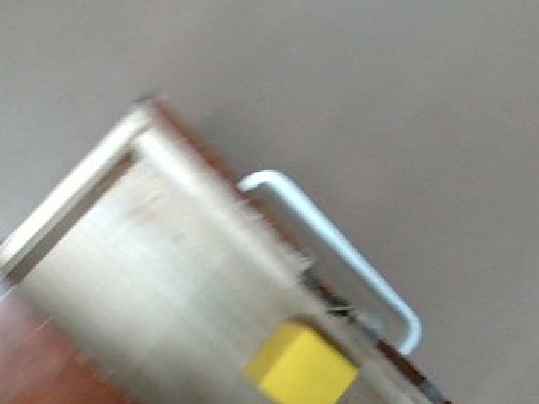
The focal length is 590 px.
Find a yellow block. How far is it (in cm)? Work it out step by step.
Pixel: (298, 368)
Opposite edges: (265, 342), (336, 401)
Size in pixels = √((336 − 265)² + (401 − 342)²) = 92 px
Physical size ≈ 6.2 cm
Depth = focal length × physical size ÷ size in pixels = 590 × 6.2 ÷ 92 = 39.8 cm
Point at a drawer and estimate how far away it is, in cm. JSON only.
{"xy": [146, 254], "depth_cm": 41.1}
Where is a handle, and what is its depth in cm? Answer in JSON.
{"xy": [275, 181], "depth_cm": 39.9}
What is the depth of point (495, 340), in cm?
57.8
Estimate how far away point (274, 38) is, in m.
0.529
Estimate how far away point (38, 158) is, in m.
0.510
